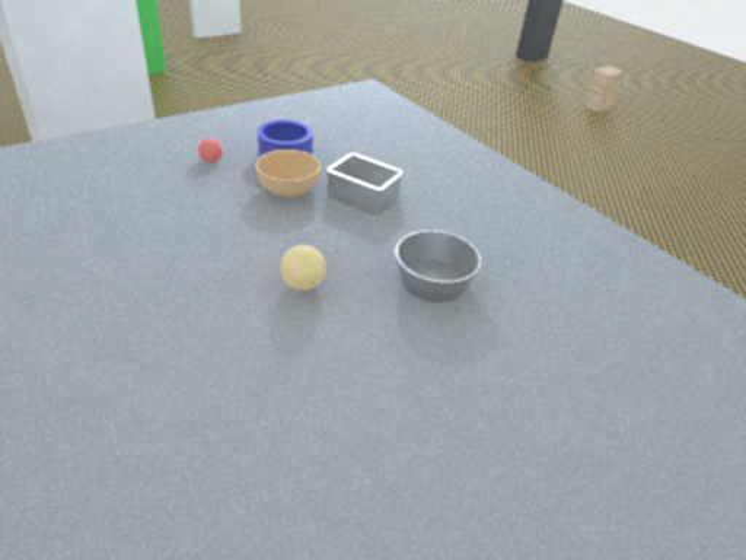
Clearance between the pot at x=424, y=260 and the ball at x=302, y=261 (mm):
90 millimeters
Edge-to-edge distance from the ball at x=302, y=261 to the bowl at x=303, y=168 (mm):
160 millimeters
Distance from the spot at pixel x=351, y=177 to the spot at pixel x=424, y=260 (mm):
241 millimeters
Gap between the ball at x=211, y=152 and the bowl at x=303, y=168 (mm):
89 millimeters
